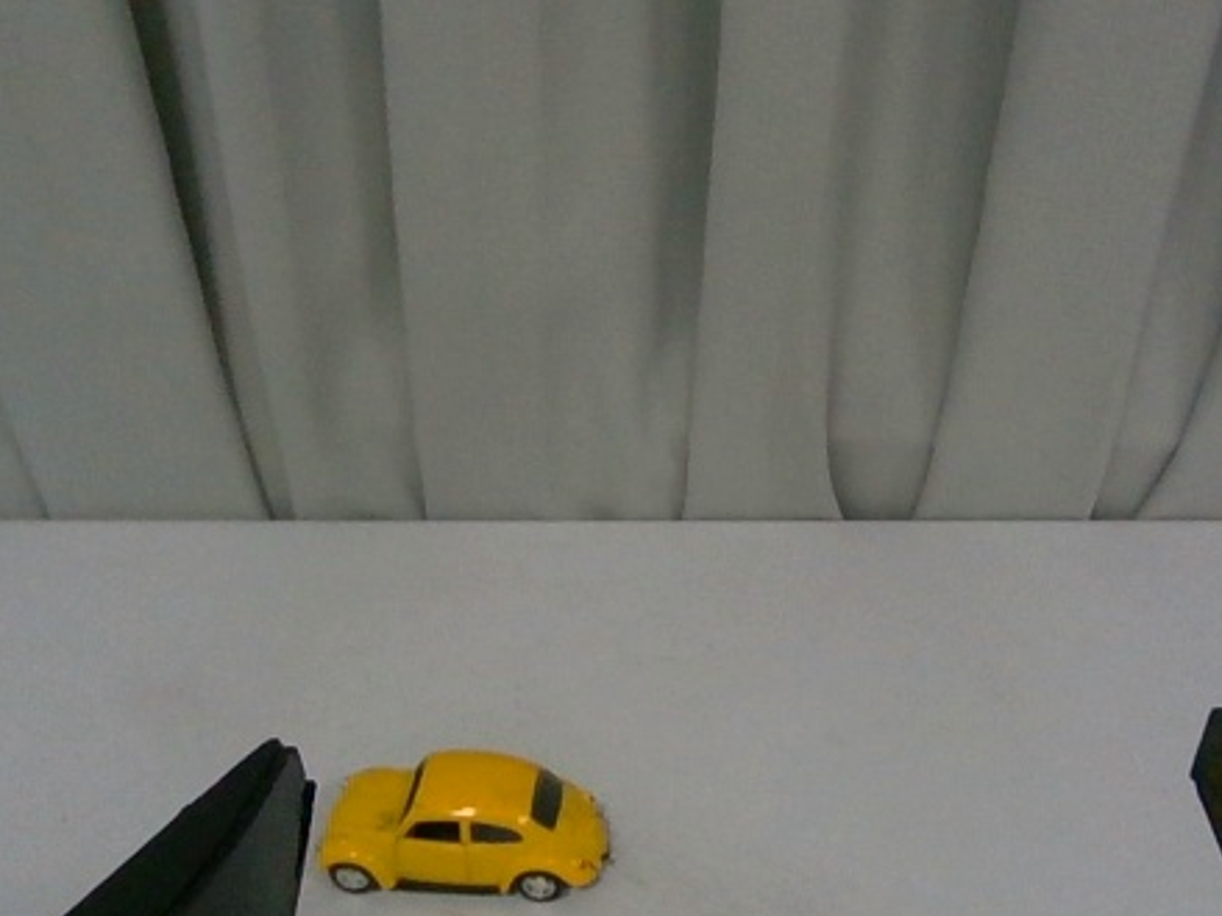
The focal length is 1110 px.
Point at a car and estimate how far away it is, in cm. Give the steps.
Location: (477, 819)
Edge pixels: (331, 817), (609, 830)
Apparent size = √((609 − 331)² + (830 − 817)²) = 278 px
True size ≈ 10.0 cm
Depth = focal length × true size / apparent size = 1110 × 10.0 / 278 = 39.9 cm
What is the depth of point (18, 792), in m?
0.448
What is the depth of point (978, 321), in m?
0.505
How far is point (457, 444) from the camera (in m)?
0.561
